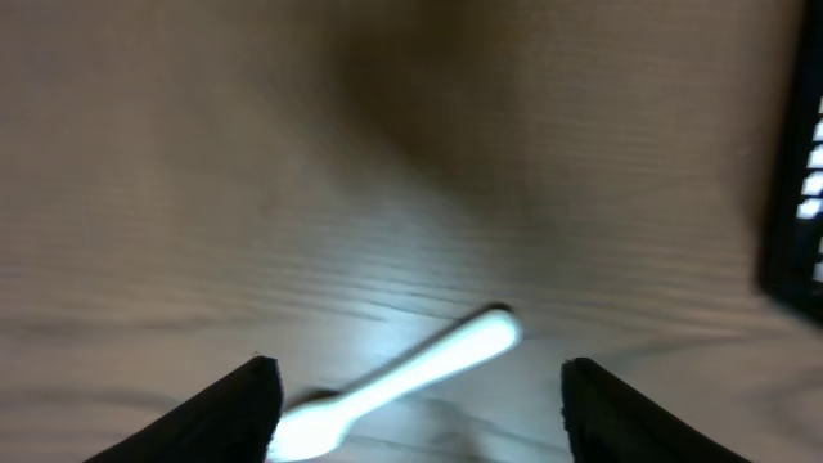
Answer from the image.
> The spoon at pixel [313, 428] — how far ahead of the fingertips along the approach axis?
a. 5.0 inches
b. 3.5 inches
b. 3.5 inches
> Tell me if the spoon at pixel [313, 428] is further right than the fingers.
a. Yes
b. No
b. No
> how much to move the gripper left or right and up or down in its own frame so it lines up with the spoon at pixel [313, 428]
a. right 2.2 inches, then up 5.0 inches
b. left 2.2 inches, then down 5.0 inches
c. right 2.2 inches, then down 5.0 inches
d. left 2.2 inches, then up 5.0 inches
b. left 2.2 inches, then down 5.0 inches
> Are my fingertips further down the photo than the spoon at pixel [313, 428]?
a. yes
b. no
b. no
